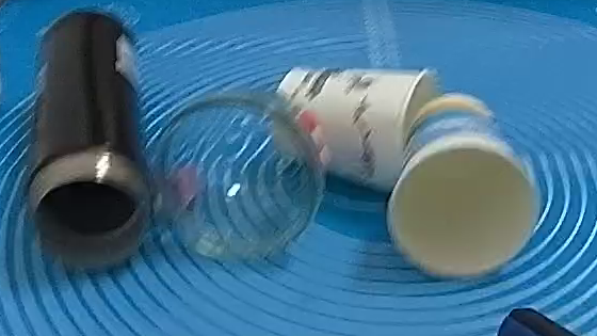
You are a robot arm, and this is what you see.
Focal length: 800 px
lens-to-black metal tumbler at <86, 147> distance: 38.5 cm
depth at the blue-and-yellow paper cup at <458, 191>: 35.7 cm
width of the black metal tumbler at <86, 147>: 5.6 cm
